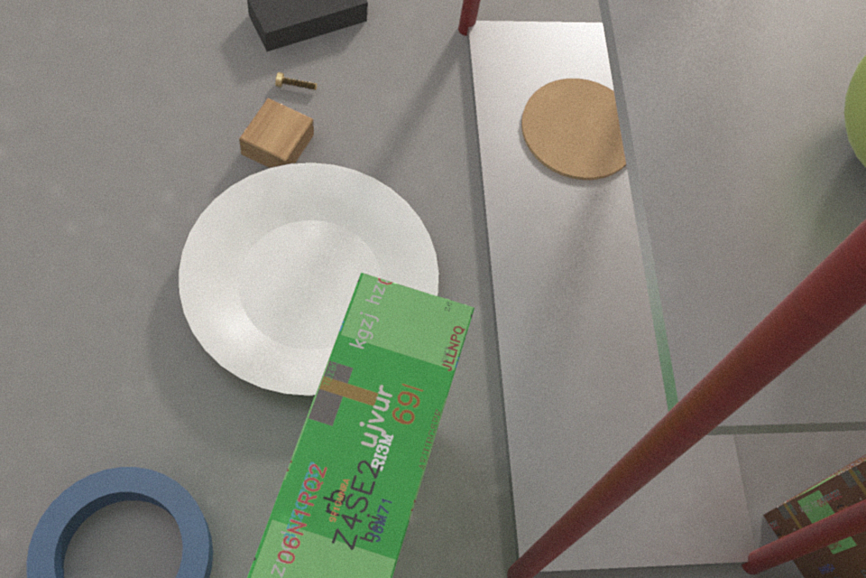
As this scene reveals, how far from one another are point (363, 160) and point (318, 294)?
0.402 feet

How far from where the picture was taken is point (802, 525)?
2.040 ft

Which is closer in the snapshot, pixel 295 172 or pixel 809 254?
pixel 809 254

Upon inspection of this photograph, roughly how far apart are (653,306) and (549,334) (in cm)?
32.9

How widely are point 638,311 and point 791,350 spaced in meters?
0.459

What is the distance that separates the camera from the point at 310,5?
784 millimetres

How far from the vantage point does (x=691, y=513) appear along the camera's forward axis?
2.123ft

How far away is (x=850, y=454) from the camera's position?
2.259 feet

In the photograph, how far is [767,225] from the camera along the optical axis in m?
0.376

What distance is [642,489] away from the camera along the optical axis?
651 mm

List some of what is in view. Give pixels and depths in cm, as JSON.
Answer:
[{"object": "bolt", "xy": [293, 82], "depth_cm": 76.9}, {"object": "coaster", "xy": [575, 129], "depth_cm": 76.7}]

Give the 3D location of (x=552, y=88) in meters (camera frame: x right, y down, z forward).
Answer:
(0.097, -0.162, 0.782)

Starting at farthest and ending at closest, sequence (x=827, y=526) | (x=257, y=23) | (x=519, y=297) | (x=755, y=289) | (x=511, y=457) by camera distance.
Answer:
1. (x=257, y=23)
2. (x=519, y=297)
3. (x=511, y=457)
4. (x=827, y=526)
5. (x=755, y=289)

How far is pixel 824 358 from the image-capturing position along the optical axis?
1.159ft

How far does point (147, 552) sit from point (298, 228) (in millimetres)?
250

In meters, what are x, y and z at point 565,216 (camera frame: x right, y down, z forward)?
(0.101, -0.055, 0.737)

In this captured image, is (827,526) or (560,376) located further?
(560,376)

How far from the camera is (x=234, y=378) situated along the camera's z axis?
2.190 feet
